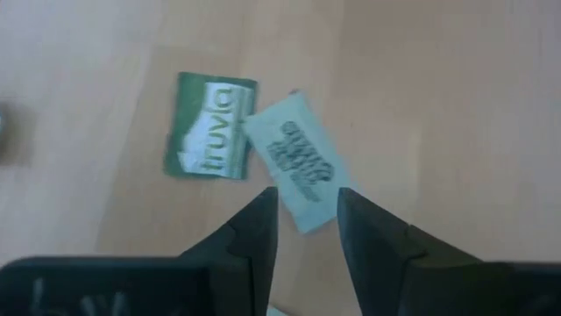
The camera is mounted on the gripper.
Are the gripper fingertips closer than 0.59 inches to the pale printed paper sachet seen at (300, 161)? No.
